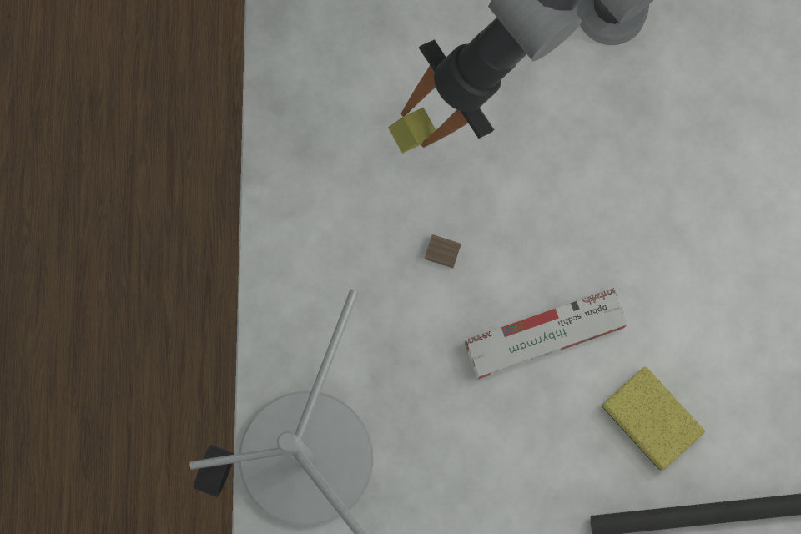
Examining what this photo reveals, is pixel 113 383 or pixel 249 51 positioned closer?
pixel 249 51

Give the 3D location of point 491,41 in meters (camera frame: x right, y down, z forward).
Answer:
(0.094, -0.232, 1.830)

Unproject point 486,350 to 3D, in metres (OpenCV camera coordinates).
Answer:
(0.102, 0.098, 2.106)

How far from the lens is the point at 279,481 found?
2104mm

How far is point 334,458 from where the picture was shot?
210.8 cm

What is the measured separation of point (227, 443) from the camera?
3.018 meters

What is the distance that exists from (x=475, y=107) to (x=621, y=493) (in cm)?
51.9

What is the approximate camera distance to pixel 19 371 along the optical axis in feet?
9.971

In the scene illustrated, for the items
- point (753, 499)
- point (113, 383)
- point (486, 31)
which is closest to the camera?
point (486, 31)

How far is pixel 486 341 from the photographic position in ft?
6.915

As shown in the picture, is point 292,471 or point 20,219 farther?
point 20,219

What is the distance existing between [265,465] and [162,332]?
98.1 cm

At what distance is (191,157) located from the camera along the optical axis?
309.6 cm

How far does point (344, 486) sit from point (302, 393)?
0.121m

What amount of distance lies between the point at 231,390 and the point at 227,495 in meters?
0.176

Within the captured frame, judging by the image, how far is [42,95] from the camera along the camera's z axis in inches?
122.63

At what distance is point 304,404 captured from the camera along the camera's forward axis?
6.950 ft

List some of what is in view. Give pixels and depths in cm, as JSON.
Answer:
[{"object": "block", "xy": [442, 251], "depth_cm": 214.4}]
